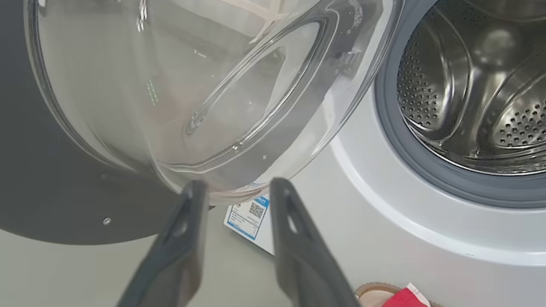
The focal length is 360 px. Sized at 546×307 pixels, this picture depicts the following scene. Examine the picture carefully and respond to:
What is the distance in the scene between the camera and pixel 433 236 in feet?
1.93

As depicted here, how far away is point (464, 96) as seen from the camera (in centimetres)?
85.0

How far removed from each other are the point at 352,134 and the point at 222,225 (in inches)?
14.03

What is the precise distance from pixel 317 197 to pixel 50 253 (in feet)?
1.58

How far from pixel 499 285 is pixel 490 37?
517 millimetres

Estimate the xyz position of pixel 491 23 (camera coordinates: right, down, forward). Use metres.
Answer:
(0.452, -0.269, 0.778)

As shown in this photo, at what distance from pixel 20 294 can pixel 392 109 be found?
64.5 cm

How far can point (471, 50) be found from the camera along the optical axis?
0.82 meters

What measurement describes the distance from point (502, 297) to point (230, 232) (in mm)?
492

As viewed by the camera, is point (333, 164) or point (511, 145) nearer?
point (333, 164)

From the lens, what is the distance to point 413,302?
1.894 feet

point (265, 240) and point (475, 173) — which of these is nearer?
point (475, 173)

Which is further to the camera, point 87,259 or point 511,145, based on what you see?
point 511,145

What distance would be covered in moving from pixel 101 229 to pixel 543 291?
1.976ft

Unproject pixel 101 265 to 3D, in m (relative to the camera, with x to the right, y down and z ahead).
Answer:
(-0.305, 0.201, 0.614)

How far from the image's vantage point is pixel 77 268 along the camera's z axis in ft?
1.96

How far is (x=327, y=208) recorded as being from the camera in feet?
2.09

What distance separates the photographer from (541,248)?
53.6 cm

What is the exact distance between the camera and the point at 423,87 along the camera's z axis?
0.88 m

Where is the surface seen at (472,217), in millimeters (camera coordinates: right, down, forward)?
(298, 97, 562)

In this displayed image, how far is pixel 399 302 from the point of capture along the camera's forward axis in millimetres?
576
